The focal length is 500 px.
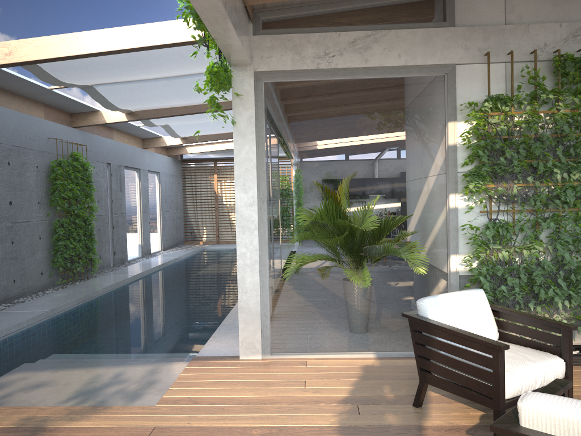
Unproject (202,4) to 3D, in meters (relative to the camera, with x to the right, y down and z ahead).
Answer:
(-0.56, -1.34, 3.17)

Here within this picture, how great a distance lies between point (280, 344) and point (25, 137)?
6.26m

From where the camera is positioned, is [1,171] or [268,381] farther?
[1,171]

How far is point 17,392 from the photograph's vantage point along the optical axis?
4005 millimetres

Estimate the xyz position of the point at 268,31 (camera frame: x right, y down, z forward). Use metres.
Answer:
(-0.20, -1.70, 4.59)

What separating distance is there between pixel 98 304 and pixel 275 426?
5.51 metres

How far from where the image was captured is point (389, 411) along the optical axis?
3.45 meters

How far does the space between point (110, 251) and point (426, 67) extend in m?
9.50

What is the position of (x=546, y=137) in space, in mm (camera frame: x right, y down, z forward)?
(2157, -676, 4236)

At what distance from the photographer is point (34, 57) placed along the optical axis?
5999mm

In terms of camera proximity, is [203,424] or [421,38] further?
[421,38]

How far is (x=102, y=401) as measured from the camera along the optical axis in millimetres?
3772

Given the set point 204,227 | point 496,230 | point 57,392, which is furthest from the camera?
point 204,227

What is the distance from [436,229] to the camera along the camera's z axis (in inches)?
182

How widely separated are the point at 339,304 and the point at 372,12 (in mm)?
2689

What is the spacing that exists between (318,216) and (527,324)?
1.95 m

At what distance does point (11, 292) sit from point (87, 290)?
47.9 inches

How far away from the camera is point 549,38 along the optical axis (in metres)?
4.45

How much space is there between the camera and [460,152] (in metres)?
4.56

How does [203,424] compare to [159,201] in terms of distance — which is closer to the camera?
[203,424]

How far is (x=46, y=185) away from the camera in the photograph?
9051 millimetres

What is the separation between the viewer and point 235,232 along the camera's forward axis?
18878mm

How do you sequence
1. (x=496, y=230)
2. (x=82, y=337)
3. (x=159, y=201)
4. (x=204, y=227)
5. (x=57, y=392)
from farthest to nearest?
(x=204, y=227) > (x=159, y=201) > (x=82, y=337) > (x=496, y=230) > (x=57, y=392)
